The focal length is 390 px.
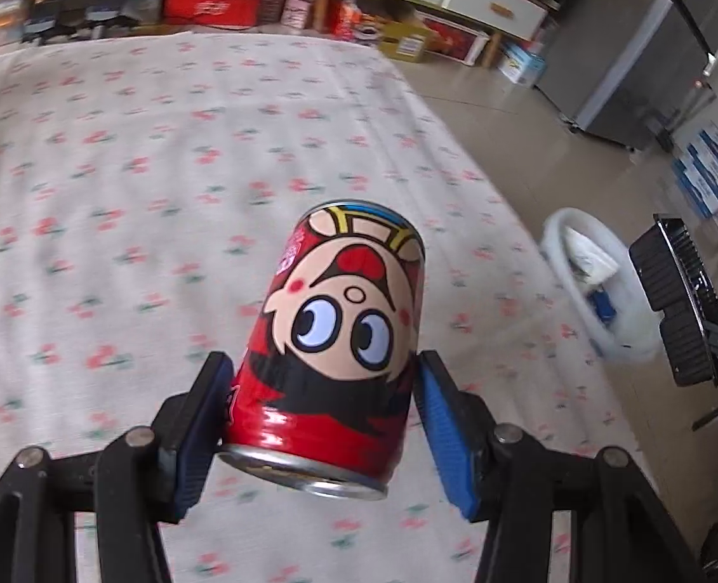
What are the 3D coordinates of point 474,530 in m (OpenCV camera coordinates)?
(0.060, 0.119, 0.162)

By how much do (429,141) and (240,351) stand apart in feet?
0.815

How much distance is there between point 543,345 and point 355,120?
21.8cm

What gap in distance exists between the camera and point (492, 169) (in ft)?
3.133

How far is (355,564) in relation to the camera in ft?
0.457

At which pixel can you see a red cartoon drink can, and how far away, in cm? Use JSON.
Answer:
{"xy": [338, 346], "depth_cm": 9.0}

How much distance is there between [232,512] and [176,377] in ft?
0.208

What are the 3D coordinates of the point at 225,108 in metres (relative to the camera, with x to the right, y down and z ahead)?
(-0.095, -0.131, 0.247)

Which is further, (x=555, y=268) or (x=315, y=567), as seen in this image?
(x=555, y=268)

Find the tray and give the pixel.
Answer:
(675, 301)

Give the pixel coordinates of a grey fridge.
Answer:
(687, 22)

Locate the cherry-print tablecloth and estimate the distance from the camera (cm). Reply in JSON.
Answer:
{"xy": [84, 244], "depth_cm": 16.5}

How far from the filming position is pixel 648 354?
0.309 meters

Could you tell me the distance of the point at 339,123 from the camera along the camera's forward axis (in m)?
0.279

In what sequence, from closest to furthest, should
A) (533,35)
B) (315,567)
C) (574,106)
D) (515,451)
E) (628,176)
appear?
(515,451) < (315,567) < (533,35) < (574,106) < (628,176)

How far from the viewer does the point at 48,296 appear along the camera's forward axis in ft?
0.475

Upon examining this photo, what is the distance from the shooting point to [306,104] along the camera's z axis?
27.9cm

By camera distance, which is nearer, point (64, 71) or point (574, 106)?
point (64, 71)

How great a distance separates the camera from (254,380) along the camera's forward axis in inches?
3.51

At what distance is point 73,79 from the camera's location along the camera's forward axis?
8.34 inches

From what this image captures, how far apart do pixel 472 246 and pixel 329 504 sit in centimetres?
18.8
